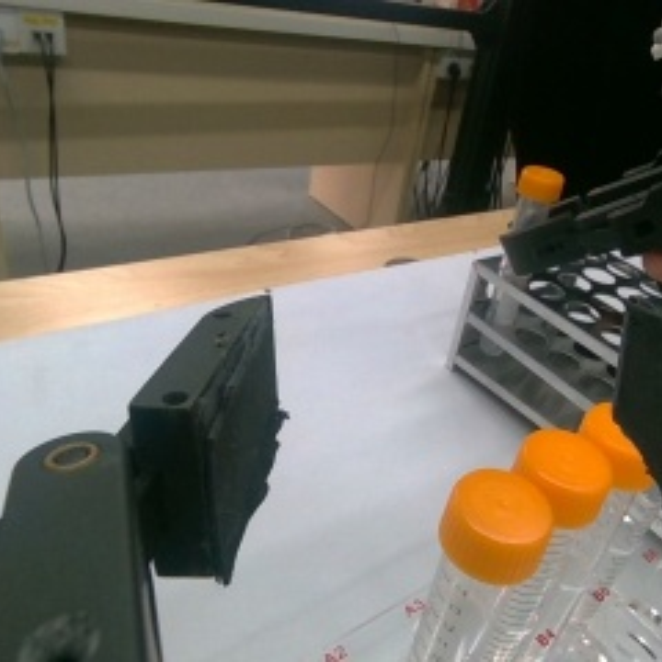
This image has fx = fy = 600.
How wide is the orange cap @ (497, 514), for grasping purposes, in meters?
0.019 m.
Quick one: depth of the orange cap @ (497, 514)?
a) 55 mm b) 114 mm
b
